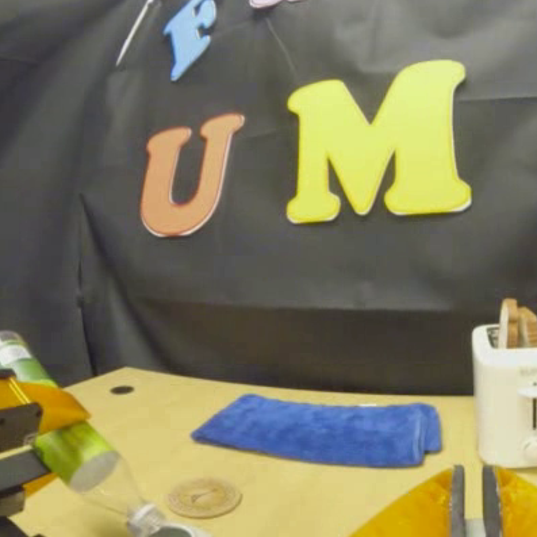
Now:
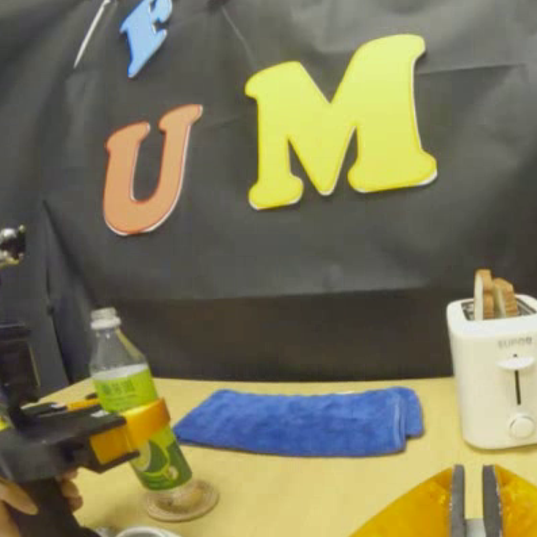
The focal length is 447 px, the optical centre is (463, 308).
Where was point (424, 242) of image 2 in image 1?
[454, 267]
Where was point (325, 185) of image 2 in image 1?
[361, 205]
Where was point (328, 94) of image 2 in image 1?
[368, 115]
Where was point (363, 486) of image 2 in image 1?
[380, 496]
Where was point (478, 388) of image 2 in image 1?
[496, 412]
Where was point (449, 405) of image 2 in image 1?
[468, 424]
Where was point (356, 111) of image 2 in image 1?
[395, 135]
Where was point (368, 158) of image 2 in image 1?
[405, 182]
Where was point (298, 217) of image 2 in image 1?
[333, 233]
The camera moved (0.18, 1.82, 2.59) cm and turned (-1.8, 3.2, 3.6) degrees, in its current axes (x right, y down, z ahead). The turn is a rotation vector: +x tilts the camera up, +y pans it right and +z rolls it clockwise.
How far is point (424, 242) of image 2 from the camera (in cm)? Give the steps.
Match in image 1: (454, 267)
Lens distortion: too large to triangulate
Depth ~ 64.3 cm
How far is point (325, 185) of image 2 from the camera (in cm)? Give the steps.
Match in image 1: (361, 205)
Lens distortion: too large to triangulate
Depth ~ 65.9 cm
